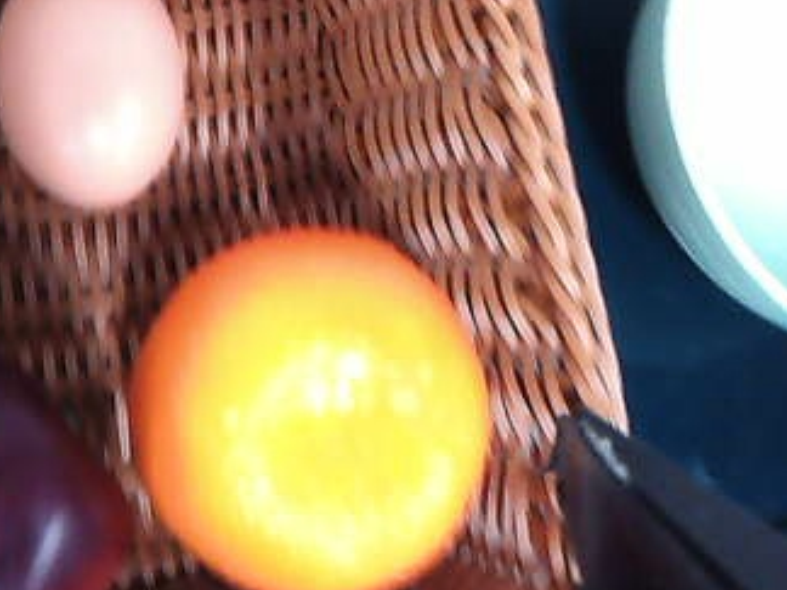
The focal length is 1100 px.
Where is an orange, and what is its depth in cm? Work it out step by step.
Location: (312, 421)
Edge pixels: (149, 489), (475, 349)
Span in the image = √((475 - 149)² + (489 - 349)²) = 355 px
True span ≈ 7.4 cm
Distance = focal length · true span / span in the image = 1100 · 7.4 / 355 = 22.9 cm
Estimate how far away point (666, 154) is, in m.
0.27
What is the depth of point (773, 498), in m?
0.32
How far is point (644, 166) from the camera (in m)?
0.29
